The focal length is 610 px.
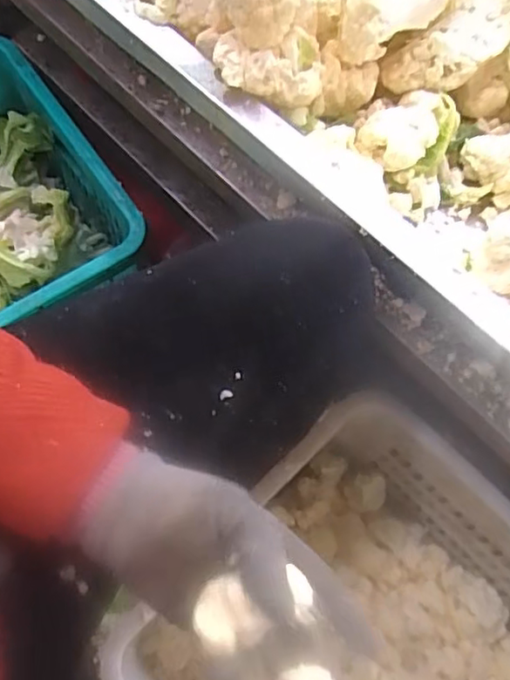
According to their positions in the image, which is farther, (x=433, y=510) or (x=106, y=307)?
(x=433, y=510)

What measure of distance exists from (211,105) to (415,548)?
518 mm

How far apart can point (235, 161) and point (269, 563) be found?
0.36m

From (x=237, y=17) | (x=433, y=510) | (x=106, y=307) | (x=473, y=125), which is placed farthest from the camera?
(x=433, y=510)

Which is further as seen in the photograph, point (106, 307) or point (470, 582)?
point (470, 582)

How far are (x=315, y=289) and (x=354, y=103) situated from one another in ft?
0.76

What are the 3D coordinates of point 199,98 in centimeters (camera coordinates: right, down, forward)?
(-4.8, -19.5, 48.7)

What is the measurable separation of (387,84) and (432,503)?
0.41m

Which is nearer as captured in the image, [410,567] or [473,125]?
[473,125]

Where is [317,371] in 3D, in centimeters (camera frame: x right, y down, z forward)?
(4.0, 2.2, 42.5)

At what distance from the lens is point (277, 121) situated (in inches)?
19.00

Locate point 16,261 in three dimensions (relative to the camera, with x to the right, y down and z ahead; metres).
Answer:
(-0.276, -0.090, 0.666)

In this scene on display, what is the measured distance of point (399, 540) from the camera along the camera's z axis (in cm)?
70.2

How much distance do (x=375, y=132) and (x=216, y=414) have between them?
26.2cm

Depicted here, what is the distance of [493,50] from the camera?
1.774 ft

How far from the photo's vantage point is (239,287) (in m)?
0.40

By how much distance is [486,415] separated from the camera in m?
0.48

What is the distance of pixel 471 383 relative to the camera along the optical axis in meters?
0.49

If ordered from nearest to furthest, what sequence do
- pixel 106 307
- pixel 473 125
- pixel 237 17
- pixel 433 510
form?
pixel 106 307 < pixel 237 17 < pixel 473 125 < pixel 433 510

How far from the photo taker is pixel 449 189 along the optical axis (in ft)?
1.81

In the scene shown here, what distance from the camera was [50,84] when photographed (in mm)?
717

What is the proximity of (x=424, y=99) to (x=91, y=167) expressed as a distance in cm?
35.1

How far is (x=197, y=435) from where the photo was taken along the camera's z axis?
405mm
